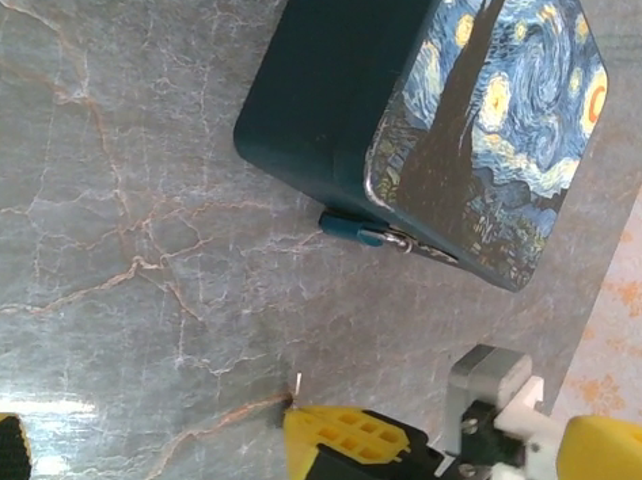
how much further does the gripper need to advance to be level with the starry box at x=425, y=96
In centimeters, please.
11.5 centimeters
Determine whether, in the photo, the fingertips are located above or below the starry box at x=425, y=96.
below
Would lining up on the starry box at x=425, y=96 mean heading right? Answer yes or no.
yes
